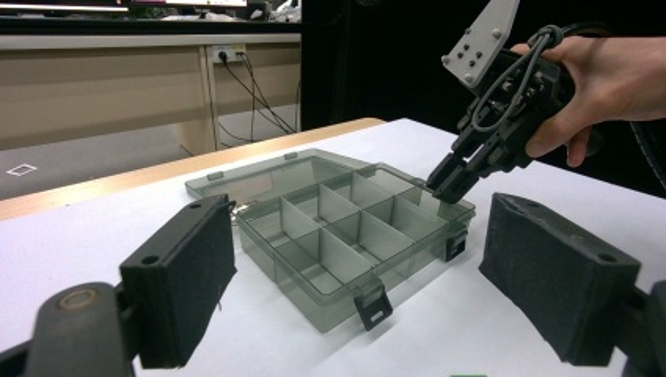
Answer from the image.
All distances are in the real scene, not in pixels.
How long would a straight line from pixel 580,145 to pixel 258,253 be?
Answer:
27.2 centimetres.
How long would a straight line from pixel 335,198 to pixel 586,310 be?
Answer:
27.9 centimetres.
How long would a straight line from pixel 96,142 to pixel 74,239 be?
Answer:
215.5 centimetres.
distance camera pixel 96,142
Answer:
207.4 centimetres.
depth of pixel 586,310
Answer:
6.6 centimetres.
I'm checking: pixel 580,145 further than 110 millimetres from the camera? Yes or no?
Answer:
Yes.
